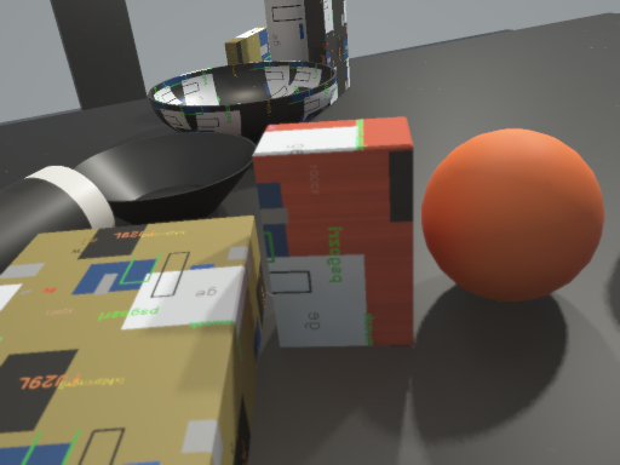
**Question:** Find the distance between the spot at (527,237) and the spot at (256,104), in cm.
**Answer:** around 23.6 cm

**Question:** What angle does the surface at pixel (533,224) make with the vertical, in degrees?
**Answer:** around 23°

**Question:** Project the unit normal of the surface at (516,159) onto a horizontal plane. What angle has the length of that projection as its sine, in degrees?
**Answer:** around 27°

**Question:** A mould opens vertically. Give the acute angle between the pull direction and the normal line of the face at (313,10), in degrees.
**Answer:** around 90°

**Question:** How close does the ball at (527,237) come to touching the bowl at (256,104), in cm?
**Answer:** around 17.4 cm

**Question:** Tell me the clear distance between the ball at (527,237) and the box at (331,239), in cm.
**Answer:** around 0.7 cm

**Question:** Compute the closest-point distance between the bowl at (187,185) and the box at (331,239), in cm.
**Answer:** around 7.5 cm

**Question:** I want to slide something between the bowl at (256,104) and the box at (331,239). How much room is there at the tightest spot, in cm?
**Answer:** around 17.8 cm

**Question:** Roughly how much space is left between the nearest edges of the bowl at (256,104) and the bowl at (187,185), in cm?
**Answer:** around 1.9 cm

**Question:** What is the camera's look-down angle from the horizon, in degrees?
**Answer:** around 28°

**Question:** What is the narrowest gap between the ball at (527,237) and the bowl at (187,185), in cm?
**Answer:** around 10.8 cm

